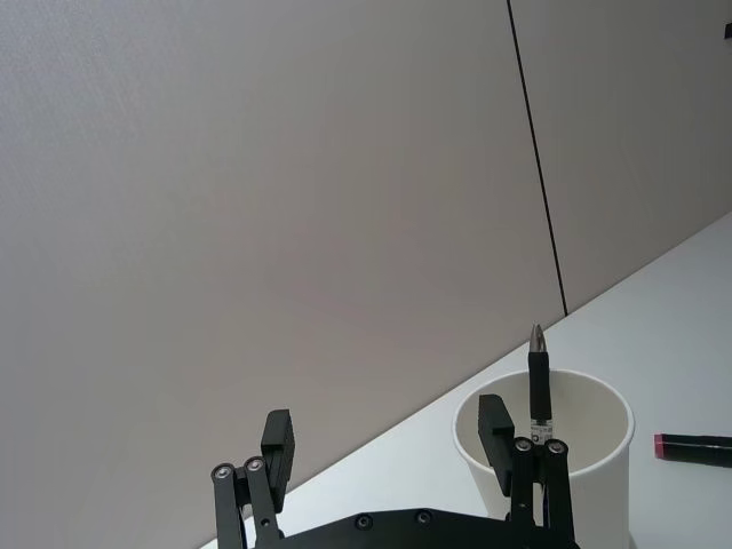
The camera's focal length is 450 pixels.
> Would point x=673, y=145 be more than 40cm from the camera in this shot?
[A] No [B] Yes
B
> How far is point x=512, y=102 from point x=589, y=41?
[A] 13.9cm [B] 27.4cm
A
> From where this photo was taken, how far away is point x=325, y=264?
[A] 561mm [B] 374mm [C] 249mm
B
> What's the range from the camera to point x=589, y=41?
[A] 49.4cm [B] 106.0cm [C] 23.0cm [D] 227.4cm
A
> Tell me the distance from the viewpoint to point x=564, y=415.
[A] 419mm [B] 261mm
B
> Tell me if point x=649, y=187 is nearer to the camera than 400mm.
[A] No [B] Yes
A
